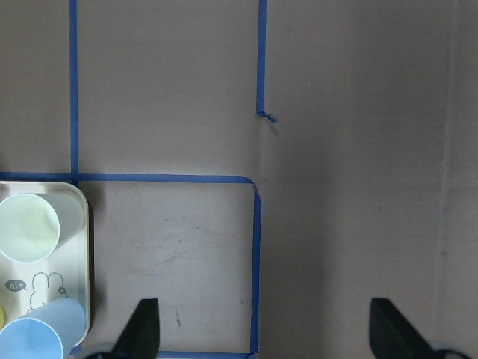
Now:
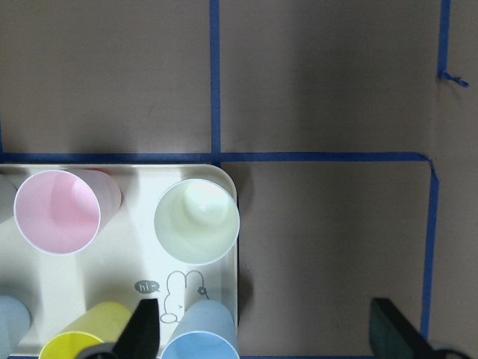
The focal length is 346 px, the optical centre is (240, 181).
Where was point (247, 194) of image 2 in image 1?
[100, 208]
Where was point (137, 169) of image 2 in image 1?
[7, 185]
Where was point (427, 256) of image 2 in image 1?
[255, 266]
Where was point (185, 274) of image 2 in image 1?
[47, 275]
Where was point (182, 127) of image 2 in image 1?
[46, 150]
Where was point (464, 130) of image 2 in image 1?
[281, 159]
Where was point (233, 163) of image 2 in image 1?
[89, 182]
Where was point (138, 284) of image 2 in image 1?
[8, 283]
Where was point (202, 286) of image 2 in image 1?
[62, 286]
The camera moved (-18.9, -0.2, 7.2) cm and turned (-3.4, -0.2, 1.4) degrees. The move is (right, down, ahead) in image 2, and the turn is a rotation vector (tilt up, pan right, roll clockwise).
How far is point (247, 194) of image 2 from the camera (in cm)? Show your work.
In image 1: (100, 208)
Lens distortion: small
With the camera's turn undone = (100, 208) rotated by (3.4, 0.2, -1.4) degrees = (102, 191)
Shift in x = 102 - 247 = -145 px
Pixels from centre = 102 - 240 = -138 px
Depth = (focal length * move right - pixels from centre * move ahead) / shift = (346 * (-18.9) - (-138) * 7.2) / (-145) = (-6539.4 - (-993.6)) / (-145) = -5545.8 / (-145) = 38.2 cm
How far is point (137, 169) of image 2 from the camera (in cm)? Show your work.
In image 1: (7, 185)
Lens distortion: small
With the camera's turn undone = (7, 185) rotated by (3.4, 0.2, -1.4) degrees = (9, 170)
Shift in x = 9 - 137 = -128 px
Pixels from centre = 9 - 240 = -231 px
Depth = (focal length * move right - pixels from centre * move ahead) / shift = (346 * (-18.9) - (-231) * 7.2) / (-128) = (-6539.4 - (-1663.2)) / (-128) = -4876.2 / (-128) = 38.1 cm
